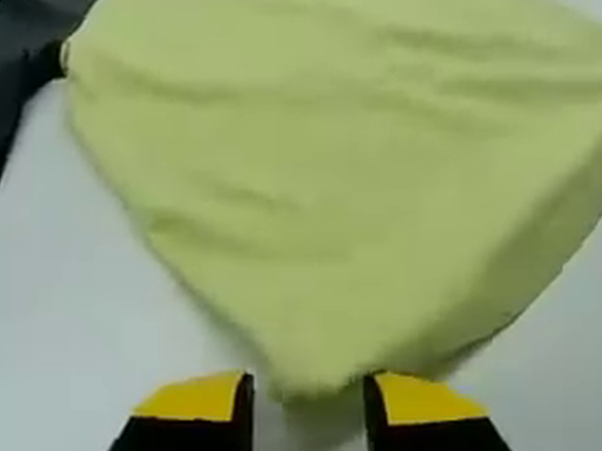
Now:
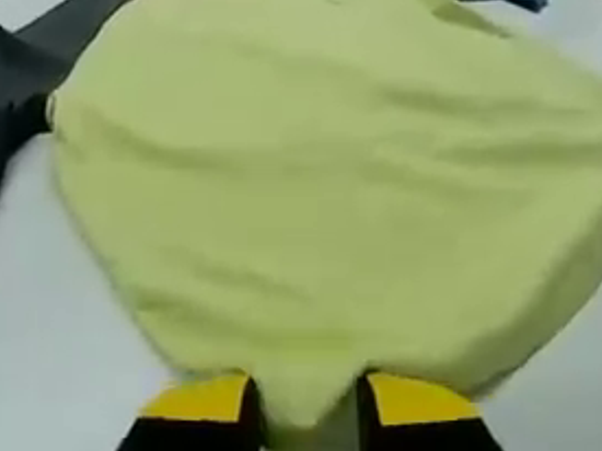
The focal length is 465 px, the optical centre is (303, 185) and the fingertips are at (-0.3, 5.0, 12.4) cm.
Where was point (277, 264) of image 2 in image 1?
[284, 185]
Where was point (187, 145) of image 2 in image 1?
[196, 82]
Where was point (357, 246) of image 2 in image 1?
[363, 169]
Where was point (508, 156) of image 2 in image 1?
[510, 92]
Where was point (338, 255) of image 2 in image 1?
[344, 177]
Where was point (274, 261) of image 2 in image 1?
[282, 181]
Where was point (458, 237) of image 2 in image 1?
[460, 163]
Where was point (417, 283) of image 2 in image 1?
[420, 208]
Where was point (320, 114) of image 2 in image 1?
[325, 51]
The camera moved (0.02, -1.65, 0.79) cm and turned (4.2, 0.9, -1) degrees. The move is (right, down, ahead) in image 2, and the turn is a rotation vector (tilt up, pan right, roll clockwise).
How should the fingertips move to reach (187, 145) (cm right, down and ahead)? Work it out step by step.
Same point in image 1: (196, 82)
Lens distortion: too large to triangulate
Depth by eye ≈ 20.7 cm
Right of the camera = (x - centre x) × depth / focal length = (187 - 303) × 20.7 / 465 = -5.2 cm
Down from the camera = (y - centre y) × depth / focal length = (145 - 185) × 20.7 / 465 = -1.8 cm
Offset = (right, down, depth) - fingertips = (-5.2, -1.8, 20.7) - (-0.3, 5.0, 12.4) = (-4.9, -6.8, 8.3) cm
Would closing now pinch that exact spot? no
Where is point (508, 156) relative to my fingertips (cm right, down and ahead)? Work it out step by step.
Same point in image 1: (510, 92)
Lens distortion: too large to triangulate
Depth by eye ≈ 22.4 cm
Right of the camera ≈ 10.6 cm
Down from the camera ≈ -1.5 cm
Offset = (right, down, depth) - fingertips = (10.6, -1.5, 22.4) - (-0.3, 5.0, 12.4) = (10.9, -6.5, 10.0) cm
Would closing now pinch that exact spot? no
